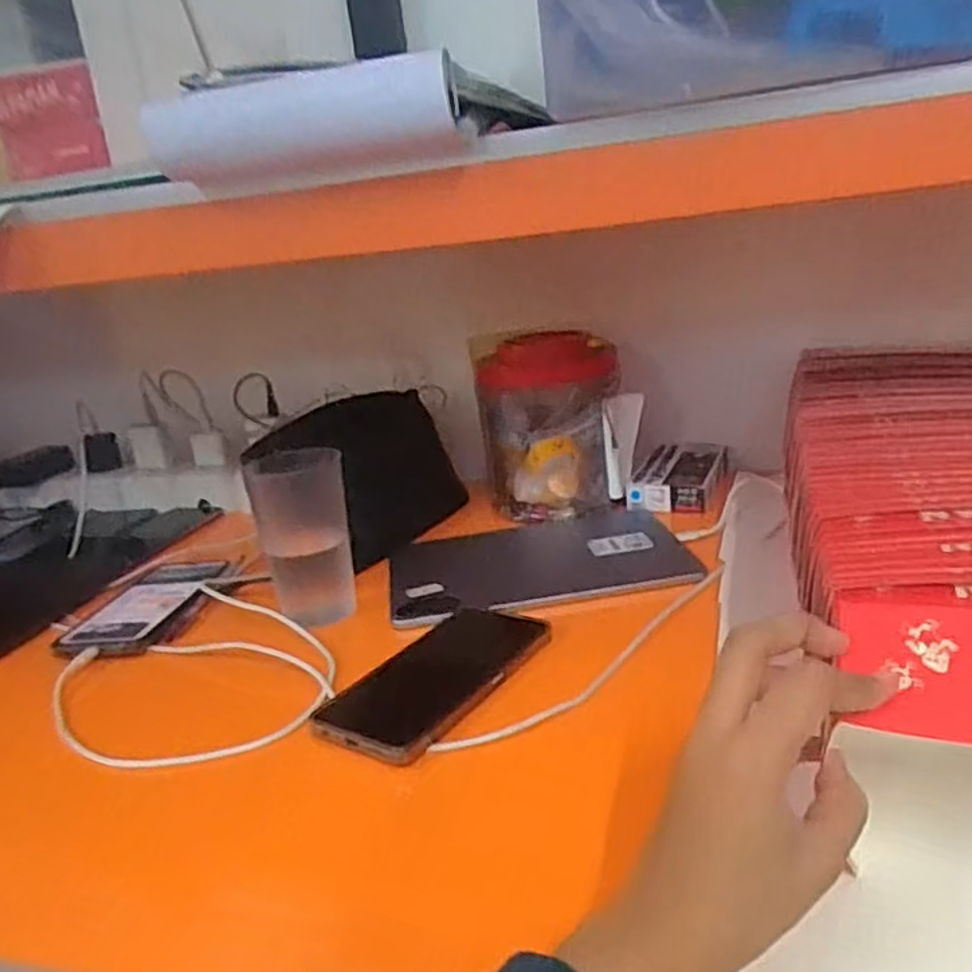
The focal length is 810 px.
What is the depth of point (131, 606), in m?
0.695
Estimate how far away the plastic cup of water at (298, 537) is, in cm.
66.2
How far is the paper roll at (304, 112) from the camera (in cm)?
52.3
